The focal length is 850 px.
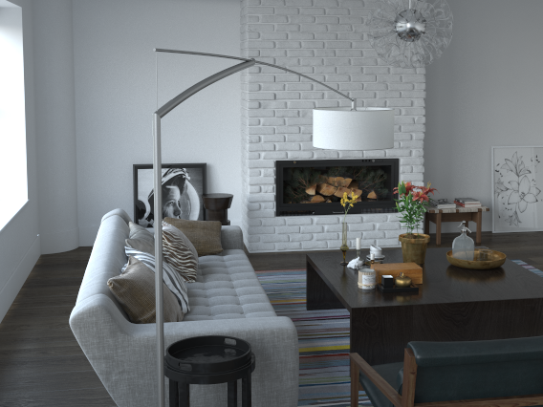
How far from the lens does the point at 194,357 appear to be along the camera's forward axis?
355 centimetres

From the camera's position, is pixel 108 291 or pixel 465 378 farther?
pixel 108 291

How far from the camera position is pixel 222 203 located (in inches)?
289

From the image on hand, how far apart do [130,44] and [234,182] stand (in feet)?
5.37

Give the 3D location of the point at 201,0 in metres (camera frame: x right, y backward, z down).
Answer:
(-0.66, -7.93, -1.91)

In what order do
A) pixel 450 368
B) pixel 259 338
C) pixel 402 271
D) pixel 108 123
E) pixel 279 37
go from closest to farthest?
1. pixel 450 368
2. pixel 259 338
3. pixel 402 271
4. pixel 279 37
5. pixel 108 123

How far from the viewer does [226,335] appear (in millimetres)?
3763

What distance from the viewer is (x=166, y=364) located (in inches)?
137

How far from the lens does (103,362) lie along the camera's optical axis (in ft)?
12.1

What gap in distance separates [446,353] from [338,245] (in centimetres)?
486

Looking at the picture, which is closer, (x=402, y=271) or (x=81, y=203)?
(x=402, y=271)

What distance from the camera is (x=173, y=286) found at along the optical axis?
180 inches

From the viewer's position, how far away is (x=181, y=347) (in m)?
3.64

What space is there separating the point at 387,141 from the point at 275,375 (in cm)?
133

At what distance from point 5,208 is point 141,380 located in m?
3.37

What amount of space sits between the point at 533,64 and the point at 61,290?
5124mm

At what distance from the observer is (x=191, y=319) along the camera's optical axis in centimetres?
438

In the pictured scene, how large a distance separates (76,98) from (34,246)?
1.45m

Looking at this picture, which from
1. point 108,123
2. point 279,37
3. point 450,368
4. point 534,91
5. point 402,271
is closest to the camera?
point 450,368

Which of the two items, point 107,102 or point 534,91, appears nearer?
point 107,102

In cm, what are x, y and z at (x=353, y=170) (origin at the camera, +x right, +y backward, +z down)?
(76, -780, -30)

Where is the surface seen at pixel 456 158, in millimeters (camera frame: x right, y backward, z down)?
(1882, -8525, -460)

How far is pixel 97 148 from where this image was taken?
26.3ft
